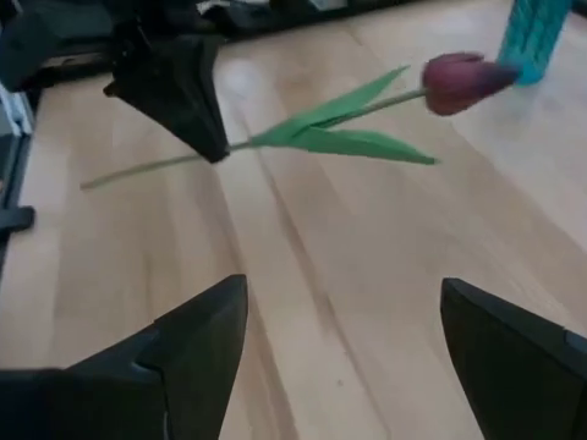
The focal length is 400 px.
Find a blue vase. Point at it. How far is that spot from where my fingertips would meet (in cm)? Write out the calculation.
Where the fingertips would meet: pixel (348, 289), depth ≈ 10.9 cm
Blue vase: pixel (521, 40), depth ≈ 41.3 cm
Forward = object depth − fingertip depth = 41.3 − 10.9 = 30.4 cm
Right of the fingertips ≈ 21.3 cm
Down from the fingertips ≈ -21.0 cm
Straight-line distance = √(forward² + right² + down²) = √(30.4² + 21.3² + (-21.0)²) = 42.6 cm
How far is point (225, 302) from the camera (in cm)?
8.4
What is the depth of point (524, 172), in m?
0.34
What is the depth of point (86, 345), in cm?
26.3
